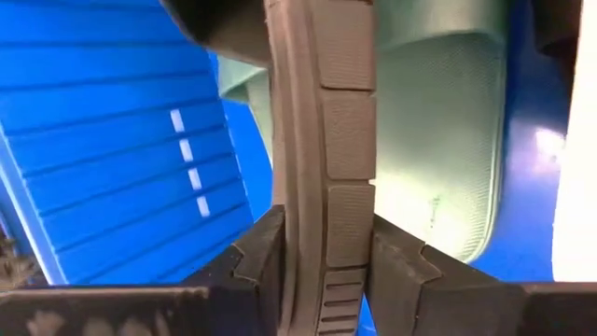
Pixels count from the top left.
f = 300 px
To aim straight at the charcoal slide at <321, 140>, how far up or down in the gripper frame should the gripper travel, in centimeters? 3.5 centimetres up
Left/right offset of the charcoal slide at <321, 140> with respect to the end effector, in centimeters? 0.4 centimetres left
